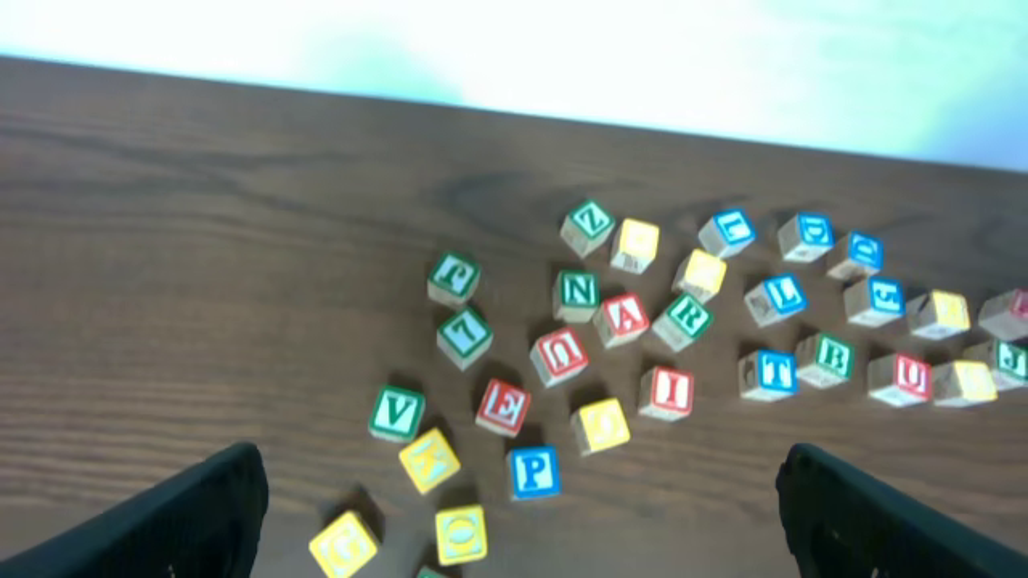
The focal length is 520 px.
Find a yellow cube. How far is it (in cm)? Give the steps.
Position in the image: (429, 459)
Opposite edges: (409, 474), (451, 446)
Span in the image = √((451 - 409)² + (474 - 446)²) = 50 px
Physical span ≈ 3.1 cm
Distance from the camera = focal length × physical span / span in the image = 520 × 3.1 / 50 = 32.2 cm
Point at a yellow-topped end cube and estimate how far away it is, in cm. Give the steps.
Position in the image: (461, 538)
Opposite edges: (438, 537), (486, 532)
Span in the image = √((486 - 438)² + (537 - 532)²) = 48 px
Physical span ≈ 3.0 cm
Distance from the camera = focal length × physical span / span in the image = 520 × 3.0 / 48 = 32.5 cm
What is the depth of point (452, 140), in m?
0.474
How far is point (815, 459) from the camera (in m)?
0.085
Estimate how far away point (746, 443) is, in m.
0.401
